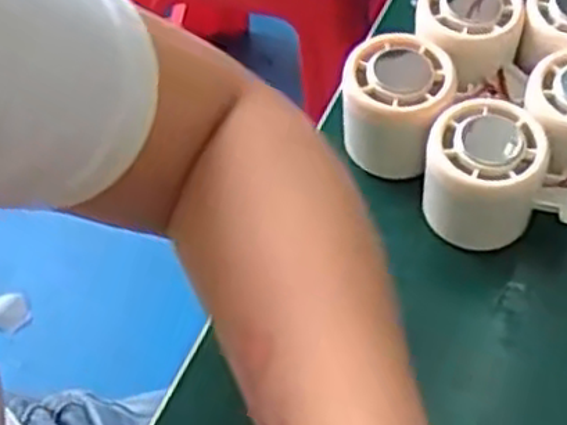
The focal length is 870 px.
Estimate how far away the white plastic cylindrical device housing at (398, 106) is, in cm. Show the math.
Edges: (398, 33), (398, 180)
Actual size ≈ 7.4 cm
Size in pixels = 180 - 33 = 147 px
Distance from the camera = focal length * actual size / size in pixels = 870 * 7.4 / 147 = 43.8 cm
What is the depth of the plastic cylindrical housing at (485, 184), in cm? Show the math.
Edges: (485, 98), (485, 252)
Actual size ≈ 7.4 cm
Size in pixels = 252 - 98 = 154 px
Distance from the camera = focal length * actual size / size in pixels = 870 * 7.4 / 154 = 41.8 cm
